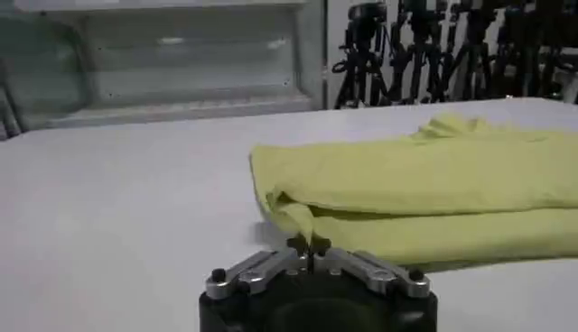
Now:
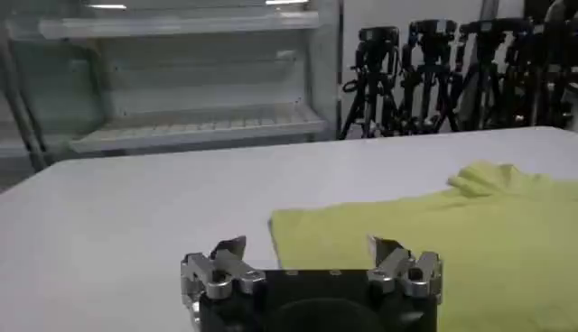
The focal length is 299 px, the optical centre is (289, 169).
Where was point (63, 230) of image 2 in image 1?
[21, 186]
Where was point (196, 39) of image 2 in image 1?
[182, 18]
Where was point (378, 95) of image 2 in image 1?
[367, 73]
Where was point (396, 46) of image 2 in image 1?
[383, 23]
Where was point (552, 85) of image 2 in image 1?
[543, 66]
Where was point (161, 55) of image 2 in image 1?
[146, 35]
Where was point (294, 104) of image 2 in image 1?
[283, 85]
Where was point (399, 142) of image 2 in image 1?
[381, 111]
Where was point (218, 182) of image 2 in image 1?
[190, 145]
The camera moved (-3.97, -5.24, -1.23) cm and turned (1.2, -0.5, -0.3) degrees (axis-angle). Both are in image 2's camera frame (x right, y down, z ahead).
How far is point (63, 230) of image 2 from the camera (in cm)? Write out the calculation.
Same point in image 1: (21, 186)
Lens distortion: small
With the camera's turn undone = (21, 186) rotated by (-1.2, 0.5, 0.3) degrees = (25, 191)
Shift in y = 191 - 230 = -39 px
Pixels from centre = 191 - 169 = 22 px
Depth = (focal length * move down - pixels from centre * move ahead) / shift = (299 * (-5.24) - 22 * (-1.23)) / (-39) = (-1566.76 - (-27.06)) / (-39) = -1539.7 / (-39) = 39.5 cm
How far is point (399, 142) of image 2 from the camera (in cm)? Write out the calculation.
Same point in image 1: (381, 111)
Lens distortion: small
With the camera's turn undone = (381, 111) rotated by (-1.2, 0.5, 0.3) degrees = (384, 118)
Shift in y = 118 - 142 = -24 px
Pixels from centre = 118 - 169 = -51 px
Depth = (focal length * move down - pixels from centre * move ahead) / shift = (299 * (-5.24) - (-51) * (-1.23)) / (-24) = (-1566.76 - 62.73) / (-24) = -1629.49 / (-24) = 67.9 cm
